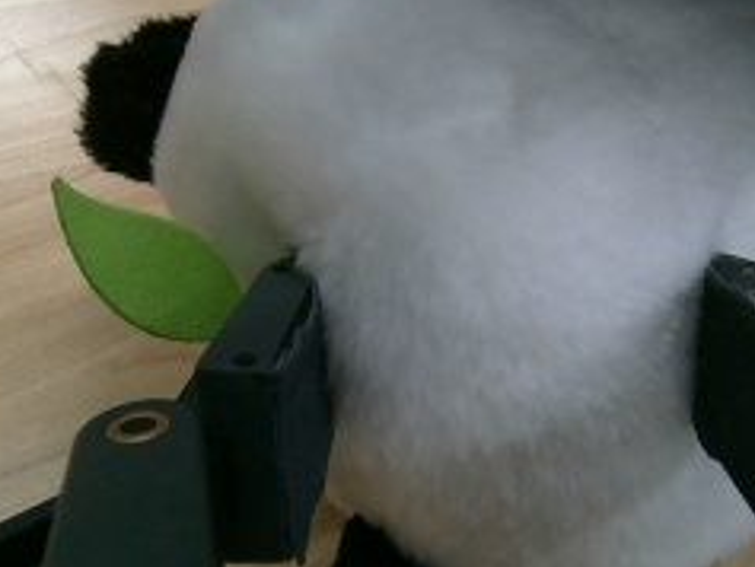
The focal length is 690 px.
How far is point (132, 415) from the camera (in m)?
0.071
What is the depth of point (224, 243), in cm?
11.8
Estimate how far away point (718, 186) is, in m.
0.091
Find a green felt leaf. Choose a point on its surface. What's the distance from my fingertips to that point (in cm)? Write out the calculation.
Where the fingertips would meet: pixel (504, 305), depth ≈ 11.2 cm
Green felt leaf: pixel (148, 262), depth ≈ 11.9 cm
Forward = object depth - fingertip depth = 11.9 - 11.2 = 0.7 cm
Right of the fingertips ≈ -6.1 cm
Down from the fingertips ≈ -0.7 cm
Distance = √(forward² + right² + down²) = √(0.7² + (-6.1)² + (-0.7)²) = 6.2 cm
